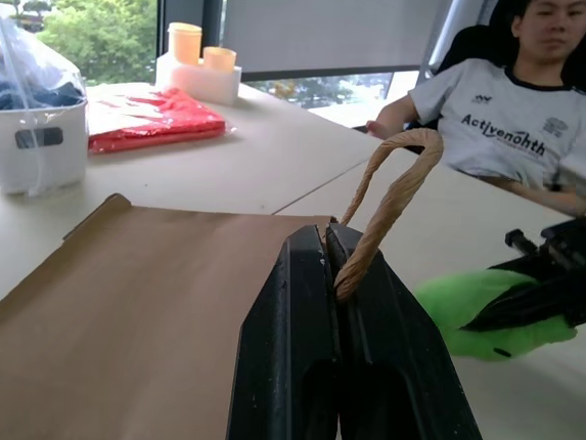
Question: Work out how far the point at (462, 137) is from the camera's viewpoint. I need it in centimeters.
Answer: Depth: 106.6 centimeters.

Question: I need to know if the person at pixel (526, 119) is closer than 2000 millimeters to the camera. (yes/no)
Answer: yes

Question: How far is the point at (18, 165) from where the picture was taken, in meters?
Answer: Maybe 0.368 meters.

